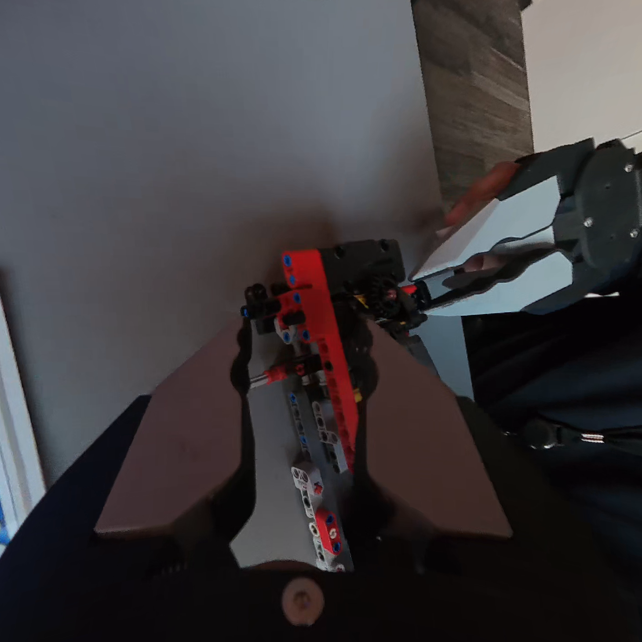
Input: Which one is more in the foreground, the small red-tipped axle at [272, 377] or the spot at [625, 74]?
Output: It looks like the small red-tipped axle at [272, 377] is nearer.
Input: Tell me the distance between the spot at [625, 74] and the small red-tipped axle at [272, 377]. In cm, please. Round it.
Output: Just about 278 cm.
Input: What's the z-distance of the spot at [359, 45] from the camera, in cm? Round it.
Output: Close to 26 cm.
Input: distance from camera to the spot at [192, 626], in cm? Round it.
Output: I'd say 4 cm.
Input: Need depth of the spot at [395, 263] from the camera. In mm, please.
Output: Around 186 mm.
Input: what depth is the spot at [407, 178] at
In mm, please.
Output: It's roughly 282 mm from the lens.
